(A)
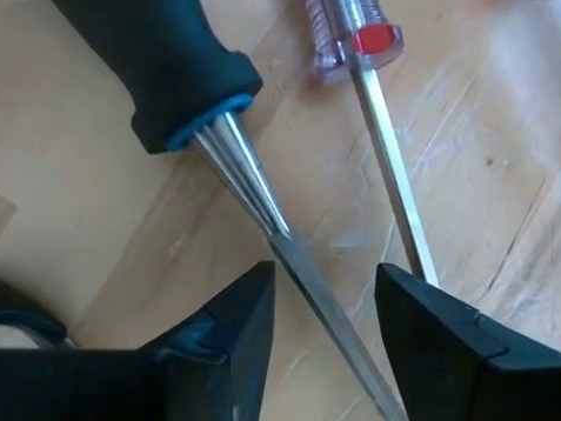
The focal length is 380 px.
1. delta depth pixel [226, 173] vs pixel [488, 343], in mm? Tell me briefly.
By about 32 mm.
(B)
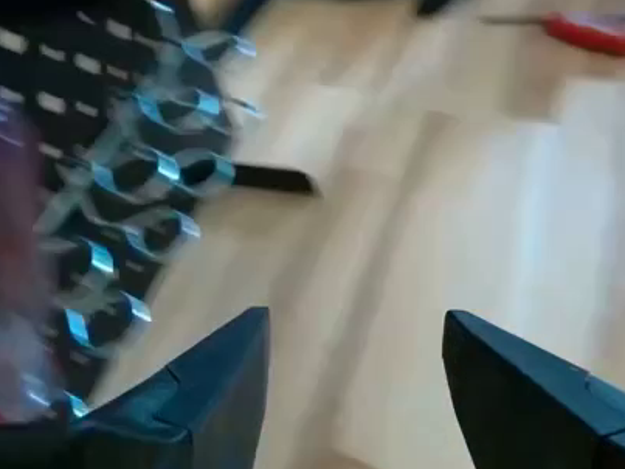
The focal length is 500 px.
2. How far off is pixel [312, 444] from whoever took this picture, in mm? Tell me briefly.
The depth is 230 mm.
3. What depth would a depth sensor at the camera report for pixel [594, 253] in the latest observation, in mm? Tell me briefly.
Roughly 276 mm from the viewpoint.
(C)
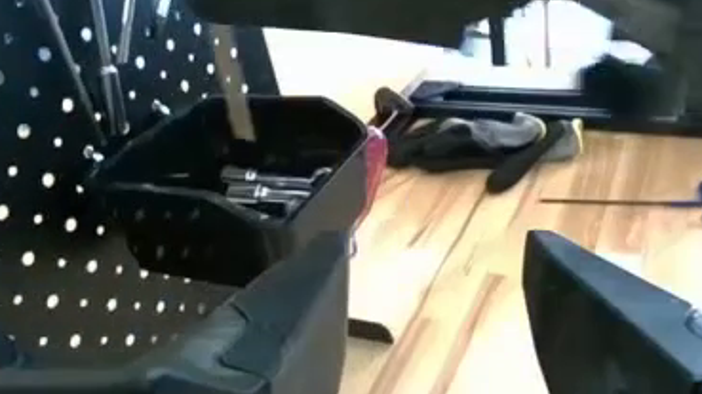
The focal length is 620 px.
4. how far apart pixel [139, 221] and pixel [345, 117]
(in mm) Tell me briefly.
approx 111 mm
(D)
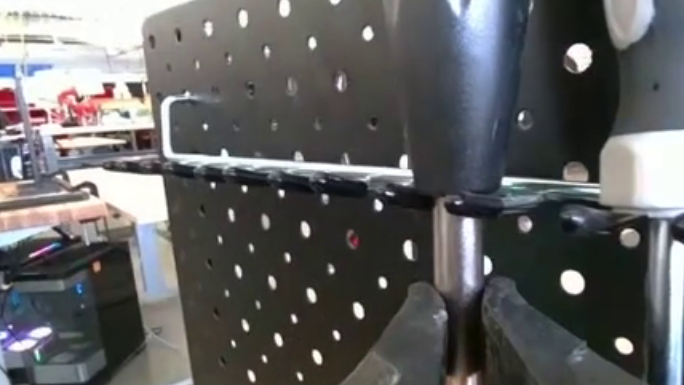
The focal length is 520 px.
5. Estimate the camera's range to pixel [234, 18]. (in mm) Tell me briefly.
Looks like 198 mm.
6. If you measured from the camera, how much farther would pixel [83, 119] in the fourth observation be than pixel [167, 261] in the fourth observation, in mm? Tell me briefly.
Looks like 1402 mm.
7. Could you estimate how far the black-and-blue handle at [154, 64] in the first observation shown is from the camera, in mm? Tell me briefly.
I'd estimate 84 mm.
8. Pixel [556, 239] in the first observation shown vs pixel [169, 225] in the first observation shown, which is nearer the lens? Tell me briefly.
Pixel [169, 225] in the first observation shown is nearer.
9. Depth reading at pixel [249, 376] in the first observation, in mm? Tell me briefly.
74 mm from the camera.
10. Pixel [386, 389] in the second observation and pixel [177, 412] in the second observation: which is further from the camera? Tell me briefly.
Pixel [386, 389] in the second observation is farther.
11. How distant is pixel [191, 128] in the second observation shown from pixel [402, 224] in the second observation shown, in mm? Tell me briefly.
~136 mm
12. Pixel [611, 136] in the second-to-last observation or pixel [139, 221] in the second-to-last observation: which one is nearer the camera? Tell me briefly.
Pixel [139, 221] in the second-to-last observation, I think.
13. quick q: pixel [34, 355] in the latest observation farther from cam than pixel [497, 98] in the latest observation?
Yes
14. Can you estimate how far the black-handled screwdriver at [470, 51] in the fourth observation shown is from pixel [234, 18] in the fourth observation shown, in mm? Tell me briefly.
Looks like 133 mm.
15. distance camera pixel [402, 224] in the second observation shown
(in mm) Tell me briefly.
Somewhere near 305 mm.
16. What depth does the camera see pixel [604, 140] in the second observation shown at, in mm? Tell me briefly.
Estimated at 329 mm.
